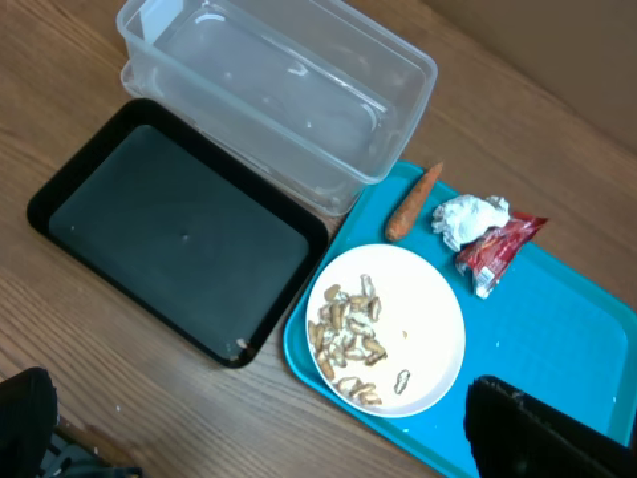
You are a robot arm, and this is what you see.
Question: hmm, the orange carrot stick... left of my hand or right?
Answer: right

